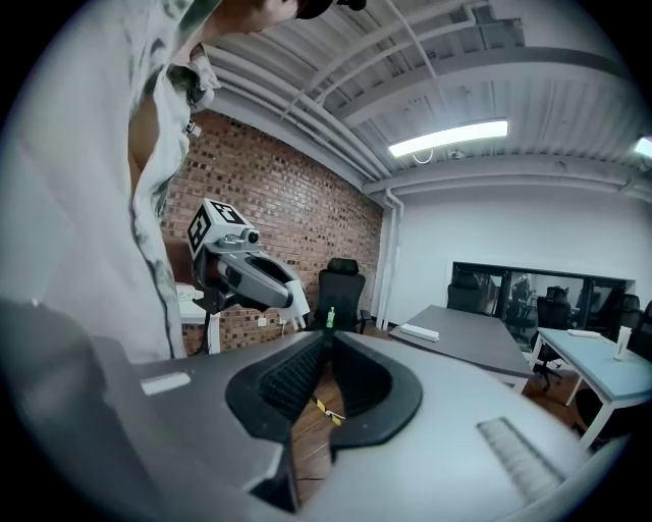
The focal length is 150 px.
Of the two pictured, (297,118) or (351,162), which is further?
(351,162)

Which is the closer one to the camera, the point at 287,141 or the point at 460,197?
the point at 287,141

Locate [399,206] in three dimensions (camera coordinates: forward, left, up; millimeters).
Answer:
(2373, -1183, 843)

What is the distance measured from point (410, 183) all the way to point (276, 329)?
247.0 centimetres

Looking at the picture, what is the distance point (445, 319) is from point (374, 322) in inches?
69.78

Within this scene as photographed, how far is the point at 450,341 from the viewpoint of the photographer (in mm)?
659

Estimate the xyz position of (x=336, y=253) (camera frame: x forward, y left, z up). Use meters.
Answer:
(2.032, -0.105, 0.049)

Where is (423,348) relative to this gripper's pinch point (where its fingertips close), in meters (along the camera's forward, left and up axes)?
(0.520, -0.472, -0.396)

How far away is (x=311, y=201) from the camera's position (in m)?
1.69

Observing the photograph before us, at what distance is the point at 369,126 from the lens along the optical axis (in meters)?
1.52

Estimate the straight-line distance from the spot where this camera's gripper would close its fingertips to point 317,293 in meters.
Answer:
1.79

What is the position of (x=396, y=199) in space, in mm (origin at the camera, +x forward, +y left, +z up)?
(2217, -1062, 902)

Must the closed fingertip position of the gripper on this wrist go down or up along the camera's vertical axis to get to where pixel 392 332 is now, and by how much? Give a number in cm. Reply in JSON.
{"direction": "down", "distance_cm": 37.8}

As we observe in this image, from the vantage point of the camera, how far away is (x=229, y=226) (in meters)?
0.17

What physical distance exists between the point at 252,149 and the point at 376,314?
298.8 cm

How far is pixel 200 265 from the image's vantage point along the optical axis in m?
0.15

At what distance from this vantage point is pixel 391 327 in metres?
2.43

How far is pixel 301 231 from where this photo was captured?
163.4 cm

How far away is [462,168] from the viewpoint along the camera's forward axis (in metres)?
1.40

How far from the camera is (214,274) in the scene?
16.4cm

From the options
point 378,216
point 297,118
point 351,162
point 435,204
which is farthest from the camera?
point 378,216

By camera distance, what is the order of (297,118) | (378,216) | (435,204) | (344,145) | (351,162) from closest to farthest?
(297,118), (344,145), (351,162), (435,204), (378,216)

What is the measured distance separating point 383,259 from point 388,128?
2.04 metres

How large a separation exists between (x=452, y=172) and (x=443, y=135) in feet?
2.62

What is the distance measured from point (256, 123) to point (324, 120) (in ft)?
2.21

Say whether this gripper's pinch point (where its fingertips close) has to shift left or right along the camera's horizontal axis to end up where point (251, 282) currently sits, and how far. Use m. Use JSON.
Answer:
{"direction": "left", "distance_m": 0.071}

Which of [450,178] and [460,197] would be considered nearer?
[450,178]
